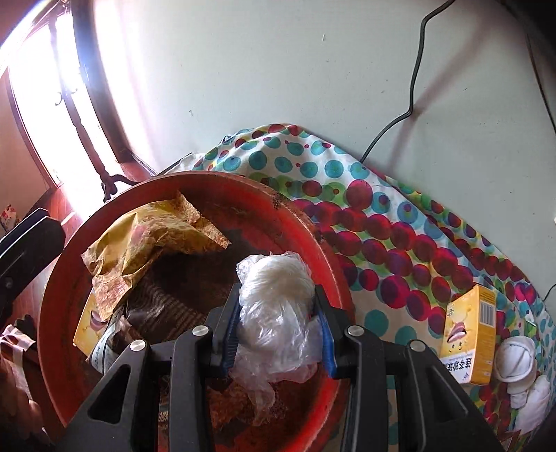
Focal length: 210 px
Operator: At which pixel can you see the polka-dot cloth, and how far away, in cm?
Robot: 382,223, 22.1 cm
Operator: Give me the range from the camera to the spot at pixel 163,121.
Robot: Approx. 60.7 cm
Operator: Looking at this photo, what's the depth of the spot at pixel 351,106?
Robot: Approx. 22.5 cm
